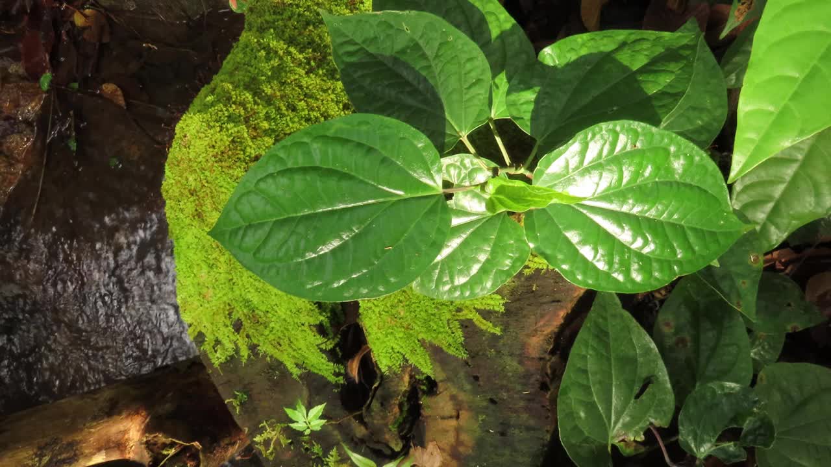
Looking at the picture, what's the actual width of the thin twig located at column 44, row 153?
0.002 metres
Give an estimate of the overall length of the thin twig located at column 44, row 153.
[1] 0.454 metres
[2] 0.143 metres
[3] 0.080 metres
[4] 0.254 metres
3
